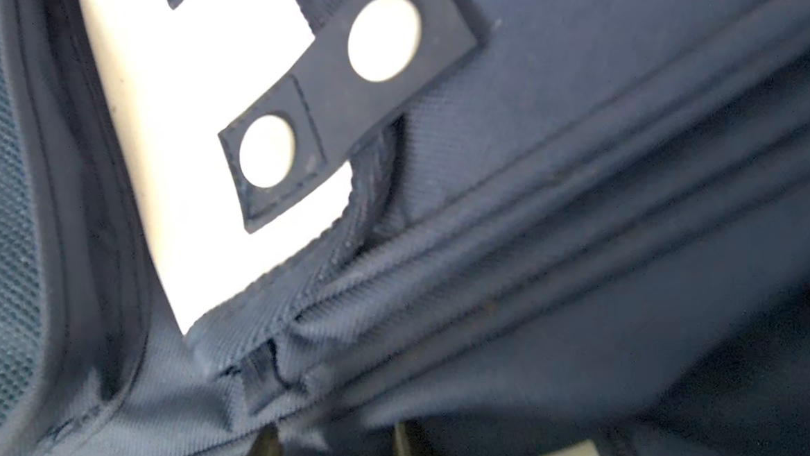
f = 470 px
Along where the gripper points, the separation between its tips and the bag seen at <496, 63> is 1.1 centimetres.
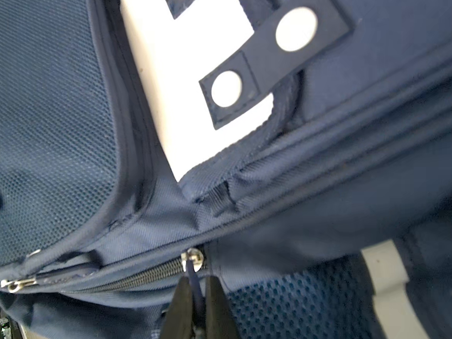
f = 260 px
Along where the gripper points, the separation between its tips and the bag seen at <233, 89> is 3.8 centimetres.
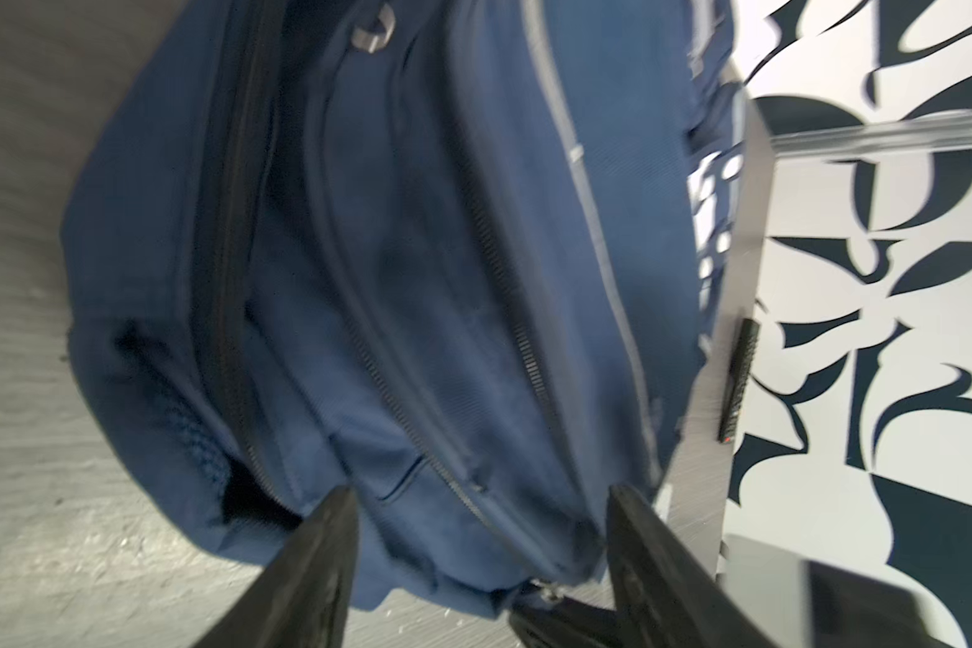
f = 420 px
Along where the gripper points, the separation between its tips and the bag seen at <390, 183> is 6.8 centimetres.
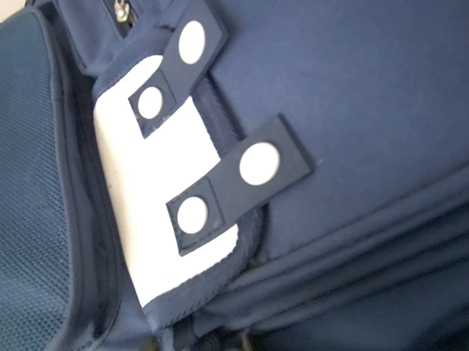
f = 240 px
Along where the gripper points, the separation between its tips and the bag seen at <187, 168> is 3.7 centimetres.
